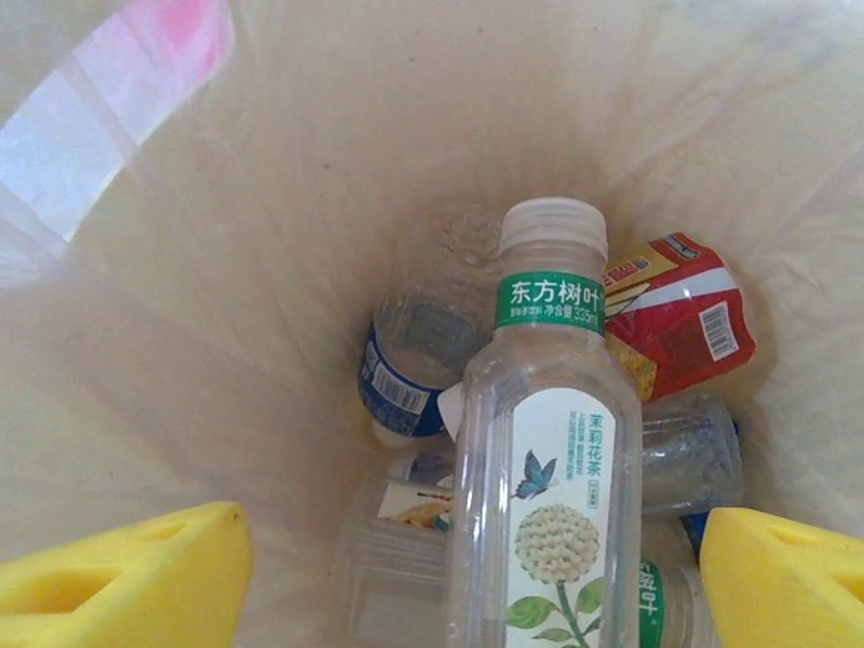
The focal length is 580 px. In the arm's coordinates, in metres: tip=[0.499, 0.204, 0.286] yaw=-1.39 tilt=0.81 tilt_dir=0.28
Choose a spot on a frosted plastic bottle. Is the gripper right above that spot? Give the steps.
Frosted plastic bottle: at (548, 502)
Where the gripper would land: (497, 538)
Offset right in the picture: about 0.011 m
Offset up in the picture: about 0.007 m
Picture right, in the arm's axes = (cos(yaw), sin(yaw)) = (cos(-1.39), sin(-1.39)) = (0.180, -0.984)
Picture up, in the arm's axes = (-sin(yaw), cos(yaw)) = (0.984, 0.180)
Move = offset right * picture right + offset up * picture up = 0.011 * (0.180, -0.984) + 0.007 * (0.984, 0.180) = (0.009, -0.010) m
Target = tip + move = (0.499, 0.204) + (0.009, -0.010) = (0.508, 0.194) m
Distance to move = sqrt(0.009^2 + (-0.010)^2) = 0.013 m
Lined up (within 0.02 m)? 0.013 < 0.02, so yes
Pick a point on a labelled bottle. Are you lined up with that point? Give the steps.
Labelled bottle: at (432, 321)
Where the gripper would land: (497, 538)
Offset right in the picture: about -0.041 m
Offset up in the picture: about 0.101 m
Picture right, in the arm's axes = (cos(yaw), sin(yaw)) = (cos(-1.39), sin(-1.39)) = (0.180, -0.984)
Picture up, in the arm's axes = (-sin(yaw), cos(yaw)) = (0.984, 0.180)
Move = offset right * picture right + offset up * picture up = -0.041 * (0.180, -0.984) + 0.101 * (0.984, 0.180) = (0.092, 0.059) m
Target = tip + move = (0.499, 0.204) + (0.092, 0.059) = (0.591, 0.263) m
Distance to move = sqrt(0.092^2 + 0.059^2) = 0.109 m
Lined up (within 0.02 m)? 0.109 >= 0.02, so no
